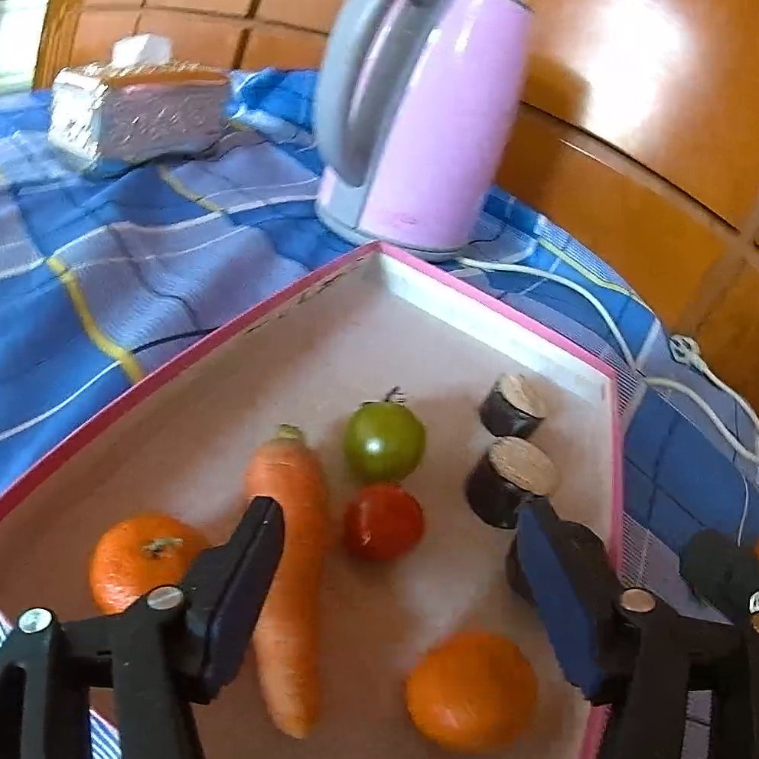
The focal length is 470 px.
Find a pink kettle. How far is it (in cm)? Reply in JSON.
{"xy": [422, 73], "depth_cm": 28.7}
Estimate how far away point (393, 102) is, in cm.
30.0
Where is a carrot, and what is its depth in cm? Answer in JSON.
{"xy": [286, 474], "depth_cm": 14.9}
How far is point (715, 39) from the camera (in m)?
0.319
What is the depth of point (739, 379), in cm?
46.3
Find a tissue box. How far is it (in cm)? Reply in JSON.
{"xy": [137, 112], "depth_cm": 33.2}
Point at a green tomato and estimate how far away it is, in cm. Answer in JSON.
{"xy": [384, 436], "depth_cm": 18.1}
